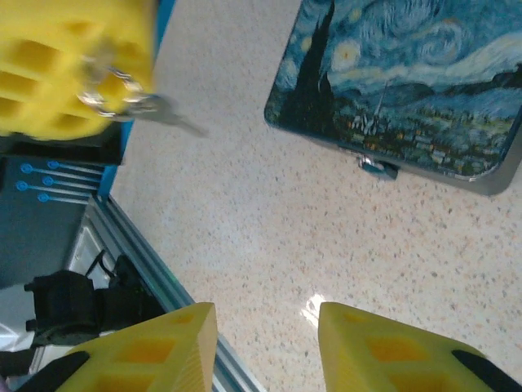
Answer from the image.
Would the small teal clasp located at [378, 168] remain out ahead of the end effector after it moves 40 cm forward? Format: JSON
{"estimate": false}
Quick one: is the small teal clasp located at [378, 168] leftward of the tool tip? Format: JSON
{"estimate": false}
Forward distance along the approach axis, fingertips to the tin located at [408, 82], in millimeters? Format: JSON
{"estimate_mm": 136}
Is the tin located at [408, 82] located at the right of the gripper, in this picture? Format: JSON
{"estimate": true}
